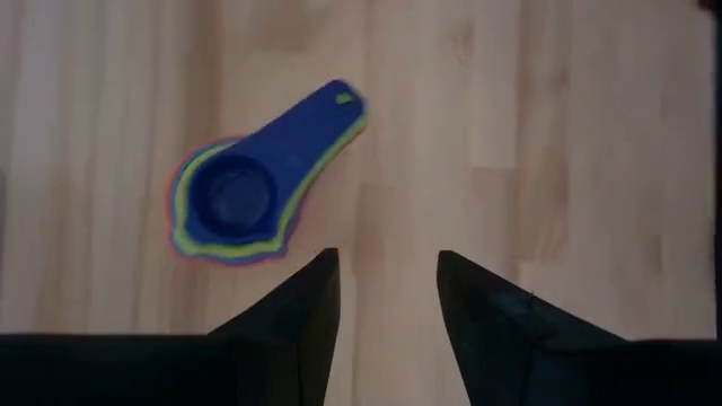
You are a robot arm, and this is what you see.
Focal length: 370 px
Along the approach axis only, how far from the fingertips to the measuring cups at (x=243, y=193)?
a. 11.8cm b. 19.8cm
a
